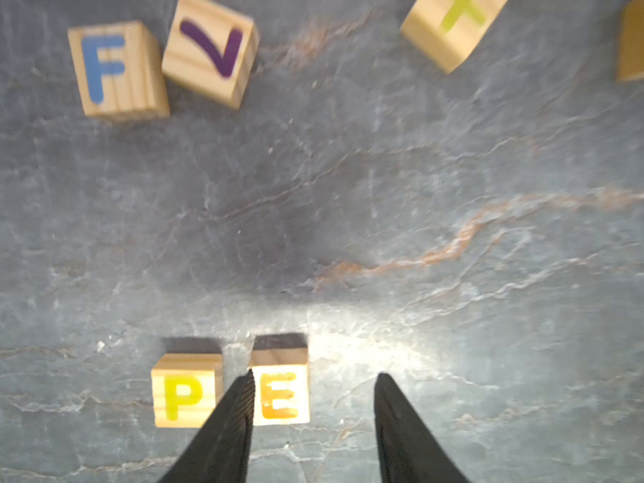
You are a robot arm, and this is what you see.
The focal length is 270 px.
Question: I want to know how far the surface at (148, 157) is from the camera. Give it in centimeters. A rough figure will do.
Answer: 12 cm or so.

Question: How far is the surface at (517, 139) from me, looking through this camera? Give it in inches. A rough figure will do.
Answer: I'd say 5 in.

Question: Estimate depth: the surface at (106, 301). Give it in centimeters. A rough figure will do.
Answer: 13 cm, roughly.

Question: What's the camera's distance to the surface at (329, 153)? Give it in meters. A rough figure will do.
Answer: I'd say 0.13 m.

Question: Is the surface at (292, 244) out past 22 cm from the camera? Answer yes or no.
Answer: No

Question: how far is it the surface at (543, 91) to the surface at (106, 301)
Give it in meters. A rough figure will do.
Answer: That's roughly 0.23 m.

